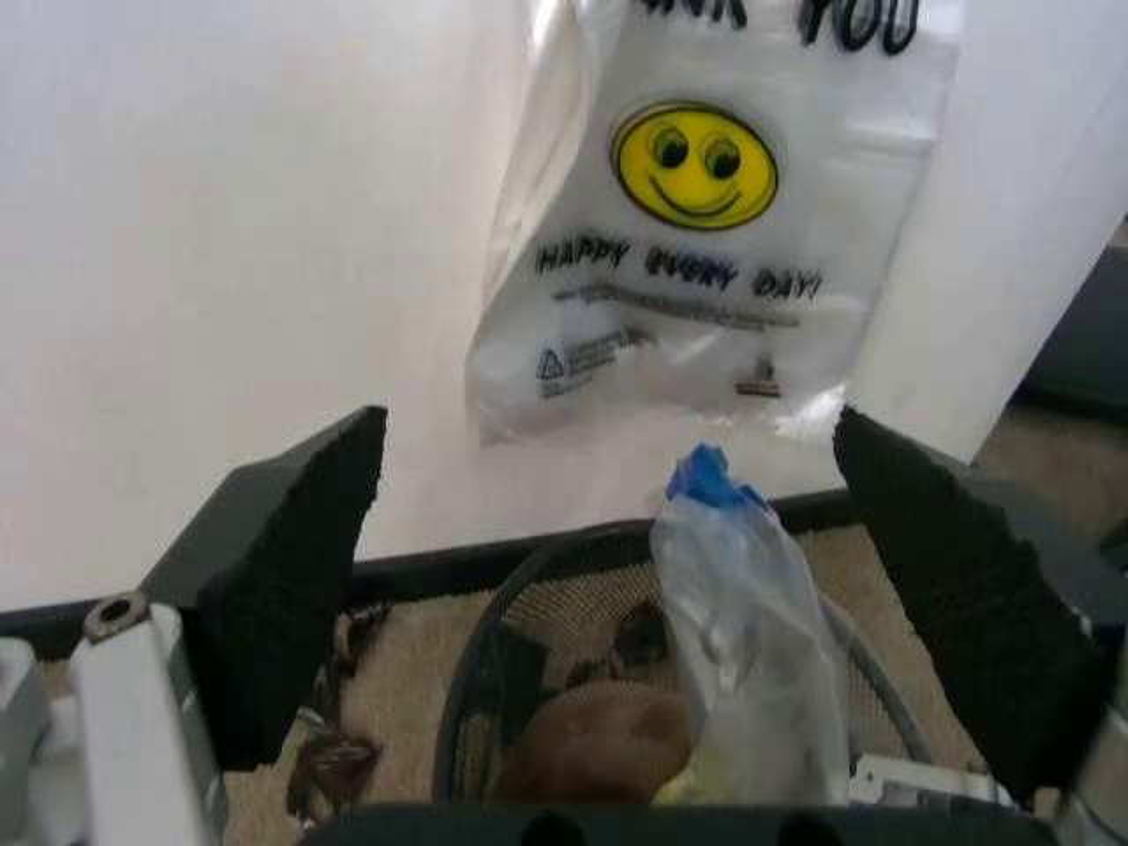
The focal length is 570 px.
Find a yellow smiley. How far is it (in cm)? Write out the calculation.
Position in the image: (691, 163)
Endpoints: (614, 165), (774, 165)
Size in the image = 774 - 614 = 160 px
Actual size: about 10.7 cm
Depth = focal length * actual size / size in the image = 570 * 10.7 / 160 = 38.1 cm
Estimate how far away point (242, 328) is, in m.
0.393
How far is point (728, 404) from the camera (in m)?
0.478
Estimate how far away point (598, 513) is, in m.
0.590
